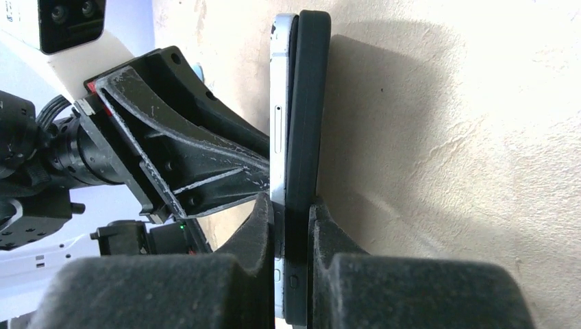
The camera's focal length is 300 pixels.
Prompt: How far apart are the jaw tips and the phone at 283,33 in cm?
Response: 7.6 centimetres.

